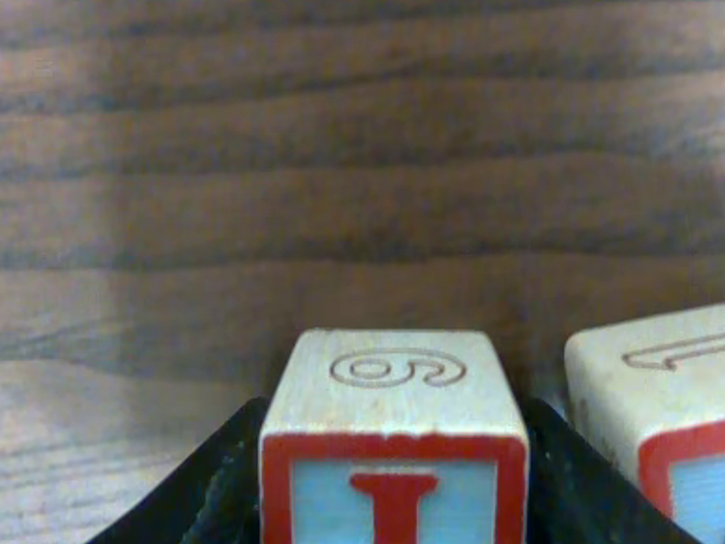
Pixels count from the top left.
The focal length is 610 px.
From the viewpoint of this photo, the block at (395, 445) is 6.8 cm away.
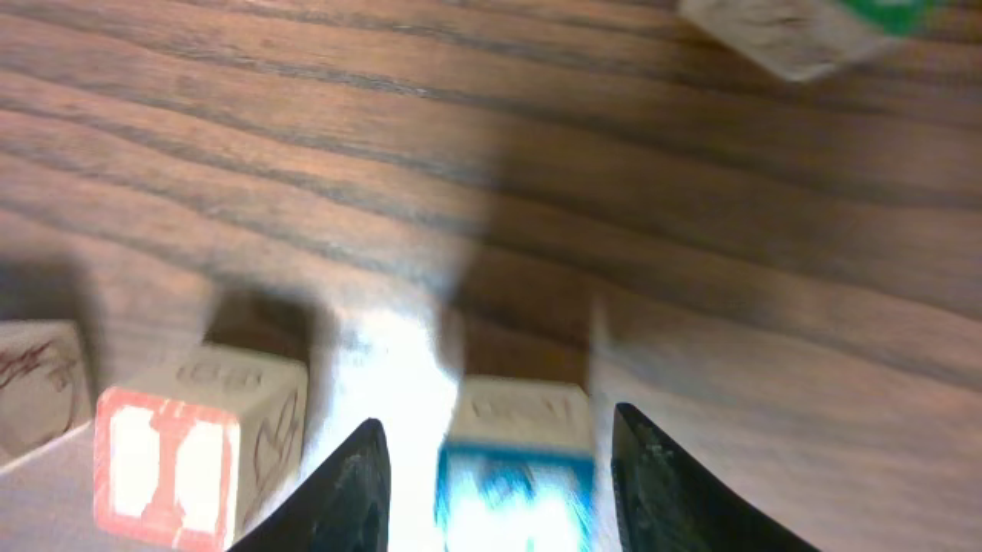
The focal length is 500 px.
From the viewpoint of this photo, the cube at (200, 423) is 9.5 cm away.
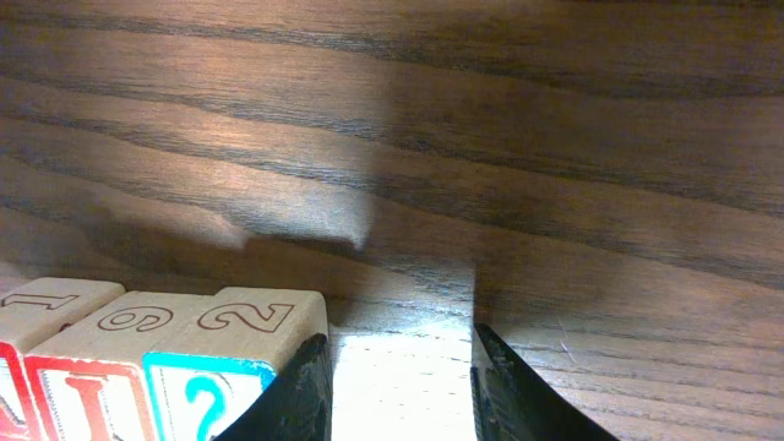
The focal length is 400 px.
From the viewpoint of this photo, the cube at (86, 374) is 8.3 cm away.
